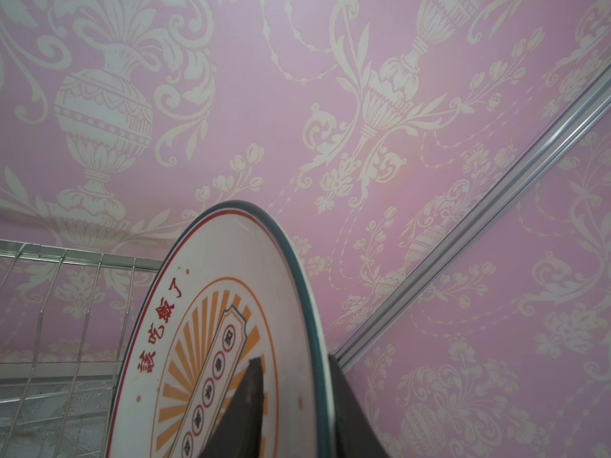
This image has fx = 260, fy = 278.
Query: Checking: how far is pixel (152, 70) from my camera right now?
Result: 23.2 cm.
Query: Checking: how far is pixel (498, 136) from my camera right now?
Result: 43.6 cm.
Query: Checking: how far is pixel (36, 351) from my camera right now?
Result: 37.1 cm.
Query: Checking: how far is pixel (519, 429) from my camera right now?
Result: 44.1 cm.
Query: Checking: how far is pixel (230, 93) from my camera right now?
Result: 26.7 cm.
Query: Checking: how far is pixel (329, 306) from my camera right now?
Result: 57.7 cm.
